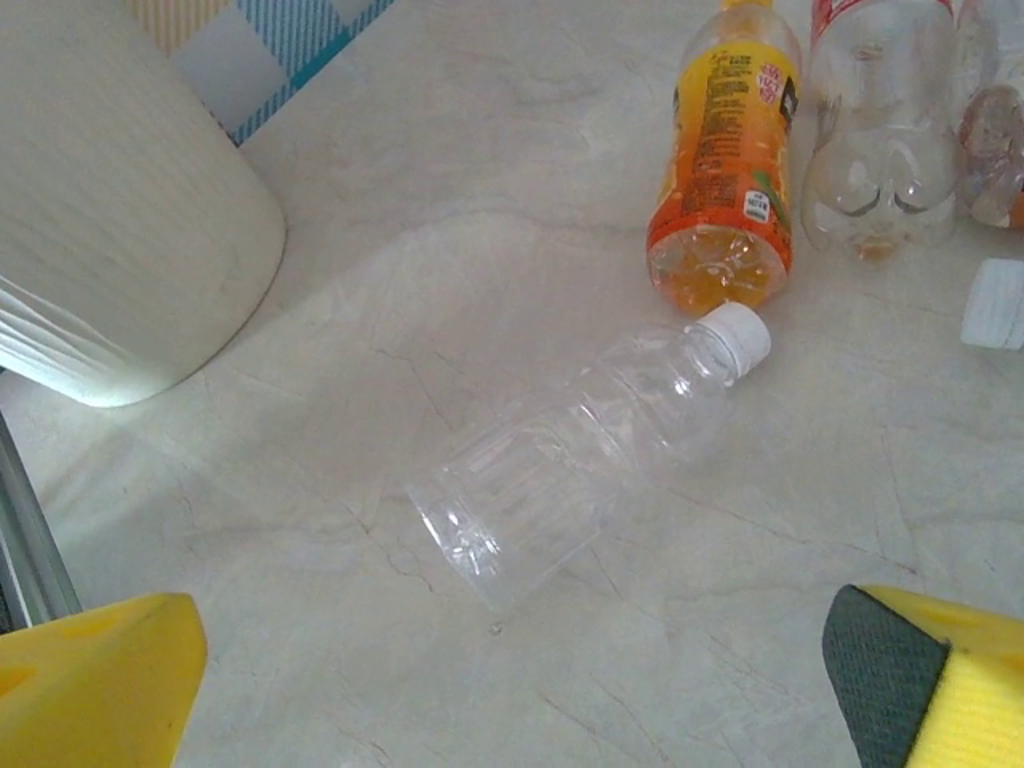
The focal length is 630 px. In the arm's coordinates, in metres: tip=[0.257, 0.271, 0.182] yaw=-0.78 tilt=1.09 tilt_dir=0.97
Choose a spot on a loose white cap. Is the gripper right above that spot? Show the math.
Loose white cap: pixel (996, 304)
Where the gripper would land: (674, 735)
Offset right in the picture ≈ 0.139 m
Offset up in the picture ≈ 0.124 m
Picture right, in the arm's axes = (cos(yaw), sin(yaw)) = (cos(-0.78), sin(-0.78)) = (0.711, -0.703)
Picture up, in the arm's axes = (-sin(yaw), cos(yaw)) = (0.703, 0.711)
Move = offset right × picture right + offset up × picture up = 0.139 × (0.711, -0.703) + 0.124 × (0.703, 0.711) = (0.186, -0.010) m
New position = tip + move = (0.257, 0.271) + (0.186, -0.010) = (0.443, 0.261) m
Distance to move = √(0.186² + (-0.010)²) = 0.186 m
Lined up (within 0.02 m)? 0.186 ≥ 0.02, so no
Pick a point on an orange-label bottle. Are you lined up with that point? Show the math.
Orange-label bottle: pixel (720, 176)
Where the gripper would land: (674, 735)
Offset right in the picture ≈ 0.061 m
Offset up in the picture ≈ 0.203 m
Picture right, in the arm's axes = (cos(yaw), sin(yaw)) = (cos(-0.78), sin(-0.78)) = (0.711, -0.703)
Picture up, in the arm's axes = (-sin(yaw), cos(yaw)) = (0.703, 0.711)
Move = offset right × picture right + offset up × picture up = 0.061 × (0.711, -0.703) + 0.203 × (0.703, 0.711) = (0.186, 0.101) m
New position = tip + move = (0.257, 0.271) + (0.186, 0.101) = (0.443, 0.372) m
Distance to move = √(0.186² + 0.101²) = 0.212 m
Lined up (within 0.02 m)? 0.212 ≥ 0.02, so no
